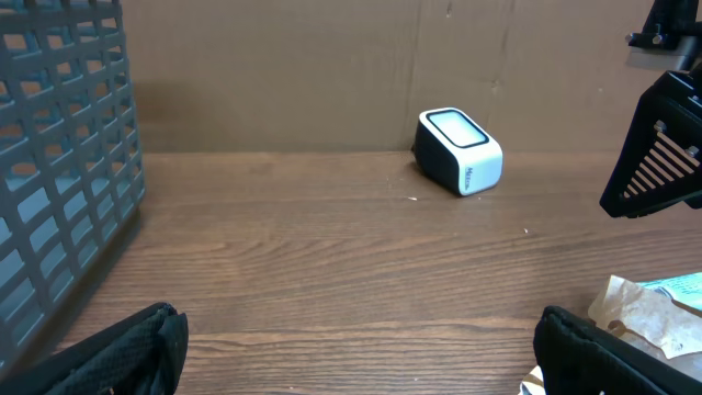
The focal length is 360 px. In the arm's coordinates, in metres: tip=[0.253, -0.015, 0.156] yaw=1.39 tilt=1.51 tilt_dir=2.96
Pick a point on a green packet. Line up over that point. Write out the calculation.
Green packet: at (681, 289)
Spot straight below the gripper: below the image
Offset right in the image ≈ 0.300 m
Offset up in the image ≈ 0.167 m
Image right, in the arm's axes = (cos(yaw), sin(yaw)) = (cos(1.39), sin(1.39)) = (0.180, 0.984)
Image up, in the arm's axes = (-sin(yaw), cos(yaw)) = (-0.984, 0.180)
Move = offset right × image right + offset up × image up = 0.300 × (0.180, 0.984) + 0.167 × (-0.984, 0.180) = (-0.110, 0.325) m
New position = tip + move = (0.253, -0.015) + (-0.110, 0.325) = (0.143, 0.310) m
Length of the move = √((-0.110)² + 0.325²) = 0.343 m
Lined up already (within 0.02 m)? 0.343 ≥ 0.02, so no
